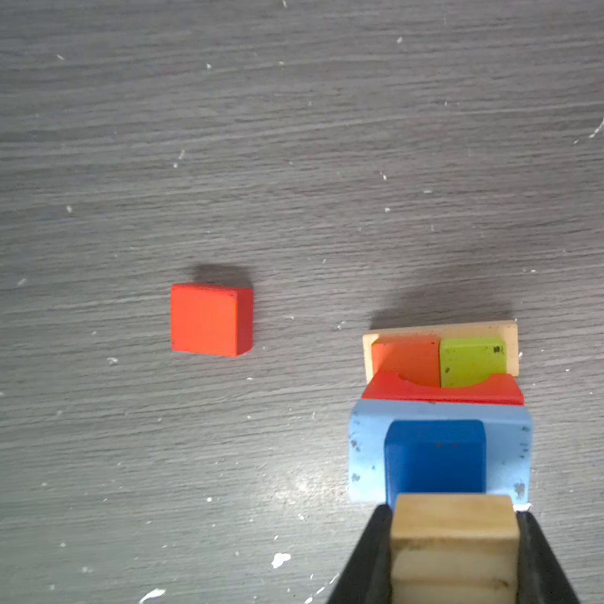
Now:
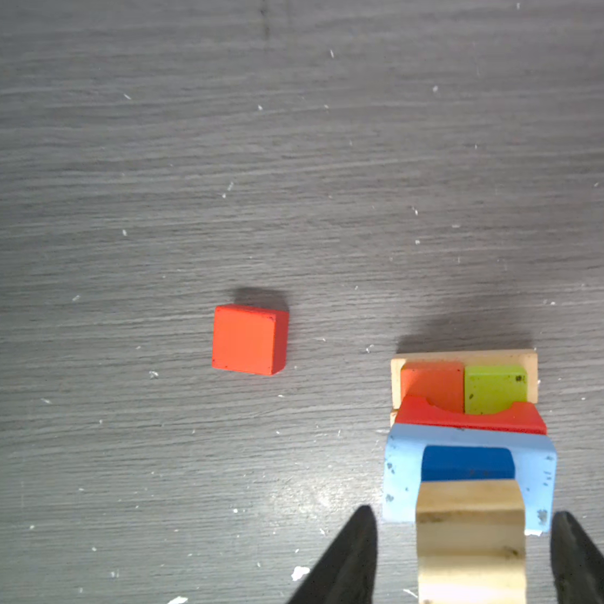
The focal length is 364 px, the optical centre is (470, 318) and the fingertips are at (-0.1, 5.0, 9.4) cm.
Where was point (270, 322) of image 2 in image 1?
[231, 300]
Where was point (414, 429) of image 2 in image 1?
[381, 404]
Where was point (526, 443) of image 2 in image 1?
[500, 414]
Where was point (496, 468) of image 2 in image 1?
[466, 440]
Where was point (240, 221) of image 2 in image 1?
[195, 193]
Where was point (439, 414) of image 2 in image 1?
[410, 388]
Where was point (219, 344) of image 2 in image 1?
[178, 325]
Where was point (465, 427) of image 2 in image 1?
[437, 400]
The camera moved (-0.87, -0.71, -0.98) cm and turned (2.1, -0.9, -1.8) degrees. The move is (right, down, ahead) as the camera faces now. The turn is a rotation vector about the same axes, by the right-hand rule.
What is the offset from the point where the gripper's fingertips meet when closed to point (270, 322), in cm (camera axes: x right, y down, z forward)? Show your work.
Same point in image 1: (231, 300)
Lens distortion: small
With the camera's turn undone = (231, 300) rotated by (-2.1, 0.9, 1.8) degrees = (240, 306)
Parallax in x = 240 - 270 = -30 px
Pixels from centre = 240 - 470 = -230 px
Depth = (focal length * move right - pixels from centre * move ahead) / parallax = (364 * (-0.87) - (-230) * (-0.98)) / (-30) = (-316.68 - 225.4) / (-30) = -542.08 / (-30) = 18.1 cm
Right of the camera = (x - centre x) * depth / focal length = (270 - 470) * 18.1 / 364 = -9.9 cm
Down from the camera = (y - centre y) * depth / focal length = (322 - 318) * 18.1 / 364 = 0.2 cm
Offset = (right, down, depth) - fingertips = (-9.9, 0.2, 18.1) - (-0.1, 5.0, 9.4) = (-9.8, -4.8, 8.7) cm
Would the fingertips close on that exact spot? no
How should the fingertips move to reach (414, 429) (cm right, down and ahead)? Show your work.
Same point in image 1: (381, 404)
Lens distortion: small
With the camera's turn undone = (381, 404) rotated by (-2.1, 0.9, 1.8) degrees = (383, 415)
Parallax in x = 383 - 414 = -31 px
Pixels from centre = 383 - 470 = -87 px
Depth = (focal length * move right - pixels from centre * move ahead) / parallax = (364 * (-0.87) - (-87) * (-0.98)) / (-31) = (-316.68 - 85.26) / (-31) = -401.94 / (-31) = 13.0 cm
Right of the camera ≈ -2.0 cm
Down from the camera ≈ 3.7 cm
Offset = (right, down, depth) - fingertips = (-2.0, 3.7, 13.0) - (-0.1, 5.0, 9.4) = (-1.9, -1.3, 3.6) cm
Would the fingertips close on that exact spot? no
